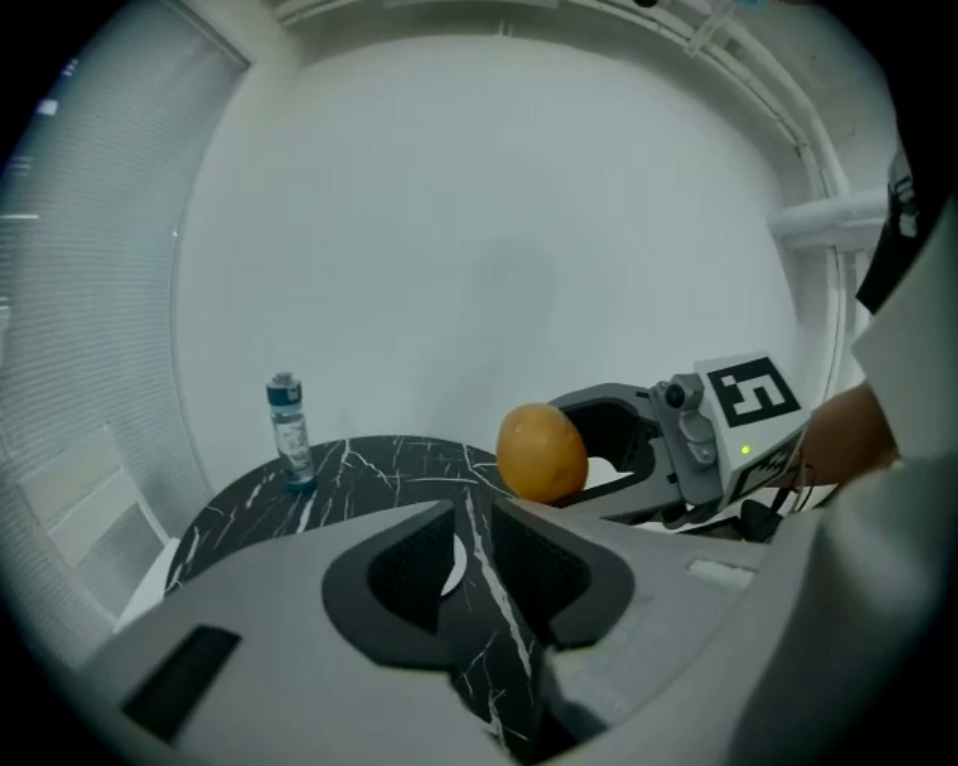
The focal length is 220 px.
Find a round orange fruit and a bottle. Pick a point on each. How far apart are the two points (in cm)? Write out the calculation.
Round orange fruit: at (541, 451), depth ≈ 13.8 cm
Bottle: at (285, 392), depth ≈ 34.7 cm
Gap in the image plane ≈ 40.5 cm
Depth gap = 34.7 - 13.8 = 20.9 cm
Straight-line distance = sqrt(gap in the image plane^2 + depth gap^2) = sqrt(40.5^2 + 20.9^2) = 45.6 cm
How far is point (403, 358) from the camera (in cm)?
73.5
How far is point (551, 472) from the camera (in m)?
0.136
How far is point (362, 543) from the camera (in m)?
0.060
